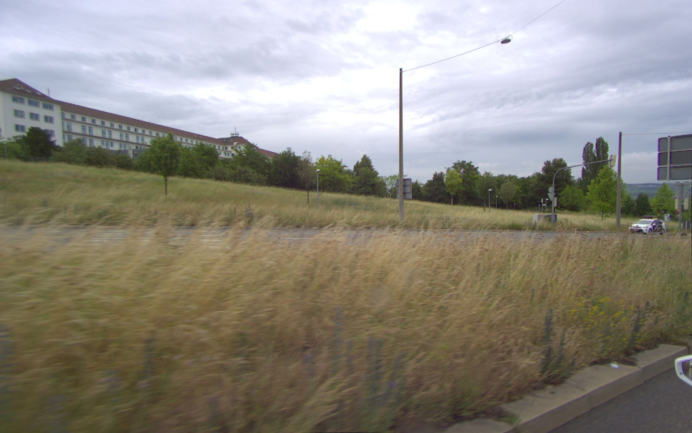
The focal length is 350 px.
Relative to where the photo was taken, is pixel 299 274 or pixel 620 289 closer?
pixel 299 274

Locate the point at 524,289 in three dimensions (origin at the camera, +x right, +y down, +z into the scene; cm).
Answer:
(217, 82, 436)

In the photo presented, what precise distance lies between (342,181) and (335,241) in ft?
233

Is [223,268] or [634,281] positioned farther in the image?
[634,281]

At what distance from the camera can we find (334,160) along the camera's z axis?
2963 inches

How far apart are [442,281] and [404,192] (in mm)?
24230

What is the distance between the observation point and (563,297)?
472 centimetres

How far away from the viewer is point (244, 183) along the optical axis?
4545cm

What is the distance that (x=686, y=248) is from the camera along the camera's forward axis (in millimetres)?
9561

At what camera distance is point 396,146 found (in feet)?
91.7

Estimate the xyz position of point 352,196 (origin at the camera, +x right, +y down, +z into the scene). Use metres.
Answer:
(0.47, -2.76, 45.95)

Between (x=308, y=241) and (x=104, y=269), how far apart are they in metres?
3.70

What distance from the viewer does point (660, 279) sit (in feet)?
19.6

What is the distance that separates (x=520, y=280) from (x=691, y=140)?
12.7 m

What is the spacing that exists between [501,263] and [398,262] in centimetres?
207

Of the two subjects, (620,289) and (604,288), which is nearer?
(604,288)

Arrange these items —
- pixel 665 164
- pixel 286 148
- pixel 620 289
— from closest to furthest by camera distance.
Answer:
pixel 620 289
pixel 665 164
pixel 286 148

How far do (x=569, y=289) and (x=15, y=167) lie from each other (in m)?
43.8

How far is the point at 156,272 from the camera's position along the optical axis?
4166 mm

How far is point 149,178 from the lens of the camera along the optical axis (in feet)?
124

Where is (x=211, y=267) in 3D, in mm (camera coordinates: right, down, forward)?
(-1421, 479, 3671)

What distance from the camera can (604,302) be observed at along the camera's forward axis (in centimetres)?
479

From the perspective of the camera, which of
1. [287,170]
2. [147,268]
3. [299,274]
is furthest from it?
[287,170]
